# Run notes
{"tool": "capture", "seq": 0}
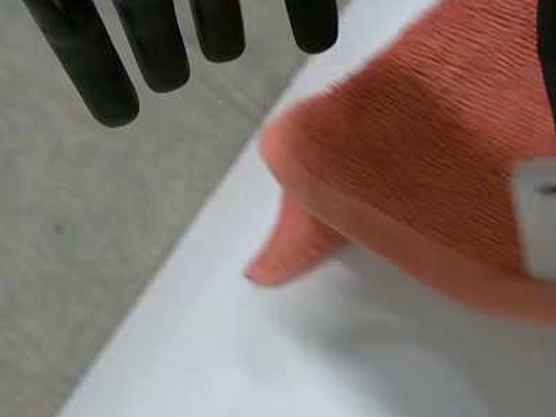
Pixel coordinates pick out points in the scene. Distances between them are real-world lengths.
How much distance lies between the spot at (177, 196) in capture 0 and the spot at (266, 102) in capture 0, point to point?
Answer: 13.6 centimeters
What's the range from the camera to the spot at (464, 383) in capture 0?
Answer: 16.7 centimeters
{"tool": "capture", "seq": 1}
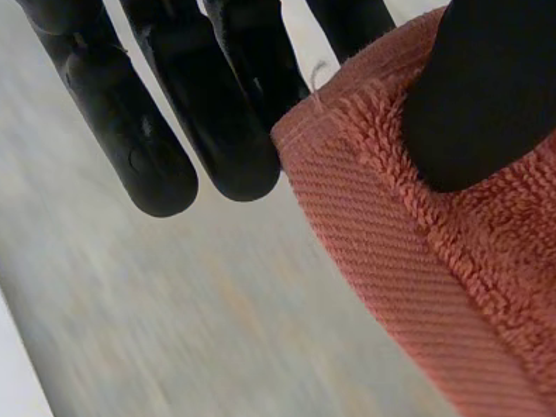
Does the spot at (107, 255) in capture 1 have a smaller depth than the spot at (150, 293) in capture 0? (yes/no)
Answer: no
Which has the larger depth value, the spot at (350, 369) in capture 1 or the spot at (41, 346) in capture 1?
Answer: the spot at (41, 346) in capture 1
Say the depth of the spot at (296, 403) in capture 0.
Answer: 22.2 centimeters
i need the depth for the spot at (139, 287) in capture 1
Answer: 59.6 centimeters
